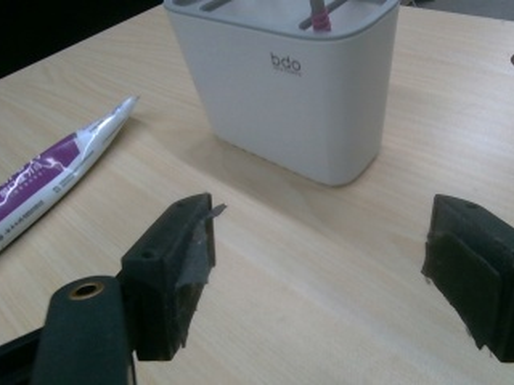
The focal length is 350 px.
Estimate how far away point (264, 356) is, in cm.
18.0
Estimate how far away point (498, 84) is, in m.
0.318
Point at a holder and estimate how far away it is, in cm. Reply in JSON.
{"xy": [285, 89], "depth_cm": 20.7}
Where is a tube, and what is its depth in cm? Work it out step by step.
Location: (29, 188)
Opposite edges: (22, 166), (54, 202)
Apparent size = √((54 − 22)² + (202 − 166)²) = 48 px
Actual size ≈ 3.7 cm
Distance = focal length × actual size / apparent size = 350 × 3.7 / 48 = 27.0 cm
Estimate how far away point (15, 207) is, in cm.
25.0
